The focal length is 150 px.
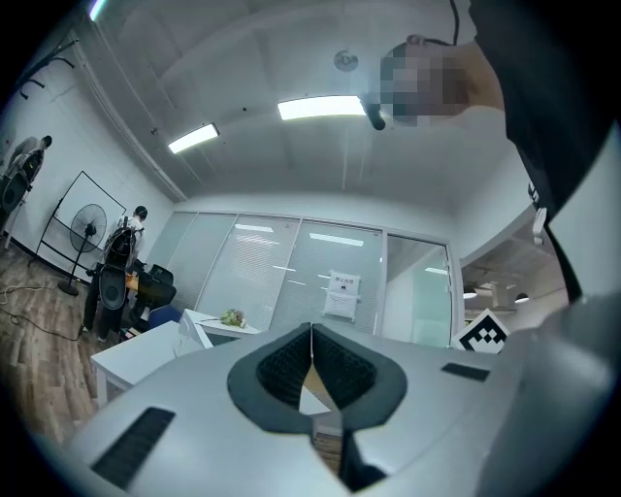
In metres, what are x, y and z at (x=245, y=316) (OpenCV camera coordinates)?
(-0.807, 0.842, 1.628)

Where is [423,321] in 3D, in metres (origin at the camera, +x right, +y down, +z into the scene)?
(1.377, 0.890, 1.416)

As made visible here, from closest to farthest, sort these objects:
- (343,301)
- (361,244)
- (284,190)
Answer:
(343,301) → (361,244) → (284,190)

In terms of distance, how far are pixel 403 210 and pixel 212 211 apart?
340.2 centimetres

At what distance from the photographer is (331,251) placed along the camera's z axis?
1861mm

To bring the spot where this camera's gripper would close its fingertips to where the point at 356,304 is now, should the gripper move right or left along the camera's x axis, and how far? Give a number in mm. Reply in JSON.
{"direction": "right", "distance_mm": 510}

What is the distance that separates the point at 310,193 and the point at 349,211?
0.74m

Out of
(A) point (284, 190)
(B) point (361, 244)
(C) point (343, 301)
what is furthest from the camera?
(A) point (284, 190)

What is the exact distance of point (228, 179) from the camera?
9.738ft

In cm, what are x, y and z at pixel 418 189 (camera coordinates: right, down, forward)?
(193.4, -105.9, 216.8)

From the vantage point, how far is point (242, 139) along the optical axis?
2.34 meters

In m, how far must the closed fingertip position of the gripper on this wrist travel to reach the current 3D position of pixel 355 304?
1.62

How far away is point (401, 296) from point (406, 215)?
3.936 ft

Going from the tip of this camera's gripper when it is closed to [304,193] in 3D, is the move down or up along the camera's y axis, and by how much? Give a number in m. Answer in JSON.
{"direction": "up", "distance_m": 0.985}

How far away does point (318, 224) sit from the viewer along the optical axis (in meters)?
2.06

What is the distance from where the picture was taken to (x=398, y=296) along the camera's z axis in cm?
158.8

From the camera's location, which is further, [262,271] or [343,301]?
[262,271]

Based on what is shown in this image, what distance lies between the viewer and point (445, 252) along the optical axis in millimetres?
1671

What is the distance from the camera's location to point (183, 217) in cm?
269.5

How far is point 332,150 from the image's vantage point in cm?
227.3

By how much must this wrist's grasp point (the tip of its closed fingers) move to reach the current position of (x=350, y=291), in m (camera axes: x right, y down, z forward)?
(0.454, 0.438, 1.500)

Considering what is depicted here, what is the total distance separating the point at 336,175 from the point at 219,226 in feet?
7.51

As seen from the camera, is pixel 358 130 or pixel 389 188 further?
pixel 389 188

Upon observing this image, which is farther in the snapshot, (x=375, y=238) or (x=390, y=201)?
(x=390, y=201)

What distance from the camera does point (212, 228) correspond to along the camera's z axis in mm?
2356

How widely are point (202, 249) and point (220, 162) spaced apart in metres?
2.23

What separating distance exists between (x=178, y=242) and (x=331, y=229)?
3.01 m
